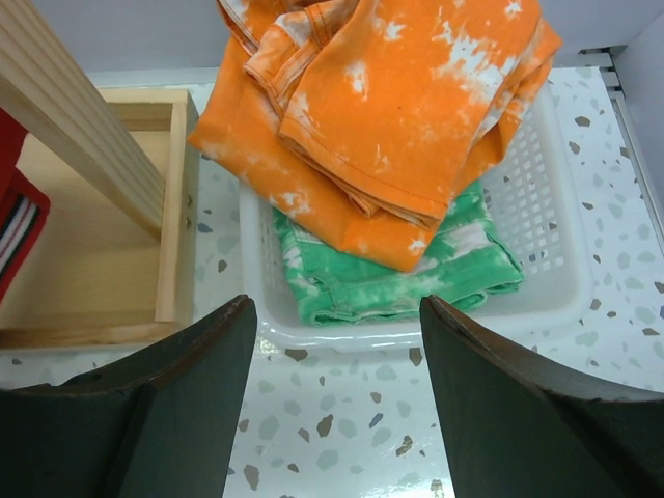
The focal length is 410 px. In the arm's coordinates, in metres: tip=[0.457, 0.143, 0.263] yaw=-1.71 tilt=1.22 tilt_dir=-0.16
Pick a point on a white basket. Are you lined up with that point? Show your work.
White basket: pixel (560, 301)
Spot straight below the gripper: (326, 350)
Error right in the picture: about 0.180 m
Error up in the picture: about 0.038 m
Picture right, in the arm's axes = (cos(yaw), sin(yaw)) = (cos(-1.71), sin(-1.71)) = (-0.139, -0.990)
Picture up, in the arm's axes = (-sin(yaw), cos(yaw)) = (0.990, -0.139)
Move = error right * picture right + error up * picture up = 0.180 * (-0.139, -0.990) + 0.038 * (0.990, -0.139) = (0.013, -0.183) m
New position = tip + move = (0.457, 0.143) + (0.013, -0.183) = (0.470, -0.040) m
Length of the move = sqrt(0.013^2 + (-0.183)^2) = 0.183 m
Lined up (within 0.02 m)? 0.183 >= 0.02, so no
